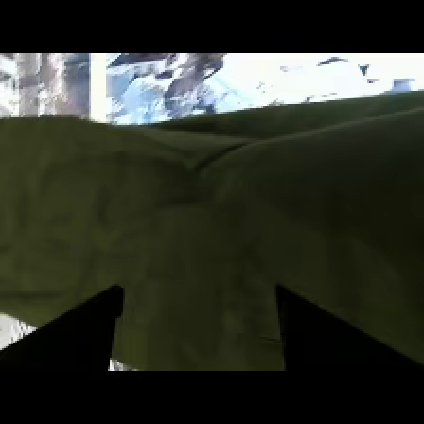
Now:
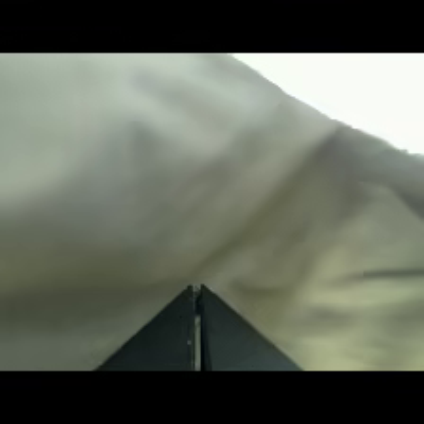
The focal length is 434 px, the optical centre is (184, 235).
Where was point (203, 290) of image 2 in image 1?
on the gripper
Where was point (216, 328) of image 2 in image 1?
on the gripper
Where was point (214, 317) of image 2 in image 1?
on the gripper
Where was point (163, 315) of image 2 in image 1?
on the gripper
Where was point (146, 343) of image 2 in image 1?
on the gripper
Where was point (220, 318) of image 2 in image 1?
on the gripper
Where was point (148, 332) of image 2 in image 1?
on the gripper
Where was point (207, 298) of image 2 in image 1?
on the gripper
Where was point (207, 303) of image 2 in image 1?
on the gripper
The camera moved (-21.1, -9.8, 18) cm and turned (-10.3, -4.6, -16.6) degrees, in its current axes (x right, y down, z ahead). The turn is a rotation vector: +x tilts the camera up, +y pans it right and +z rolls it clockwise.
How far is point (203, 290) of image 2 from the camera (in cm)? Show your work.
Same point in image 1: it moves with the camera, so can't triangulate
Depth by eye ≈ 19.0 cm
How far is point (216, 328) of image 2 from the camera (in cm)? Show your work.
Same point in image 1: it moves with the camera, so can't triangulate
Depth by eye ≈ 15.2 cm
